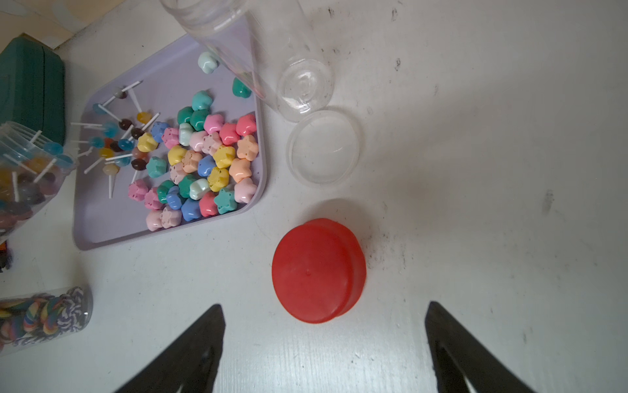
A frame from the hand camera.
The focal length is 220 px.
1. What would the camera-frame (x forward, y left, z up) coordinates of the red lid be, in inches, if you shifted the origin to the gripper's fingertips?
2.4, 0.0, 0.1
